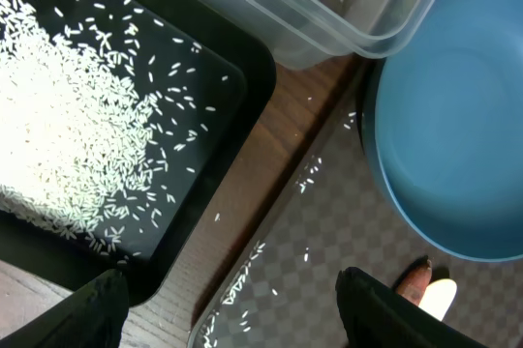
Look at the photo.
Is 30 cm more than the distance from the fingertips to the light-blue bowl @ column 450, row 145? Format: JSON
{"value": true}

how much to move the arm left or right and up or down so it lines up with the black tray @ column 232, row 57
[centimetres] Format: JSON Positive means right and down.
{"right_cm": 0.2, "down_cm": -4.9}

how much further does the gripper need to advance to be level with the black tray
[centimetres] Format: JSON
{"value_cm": 16.1}

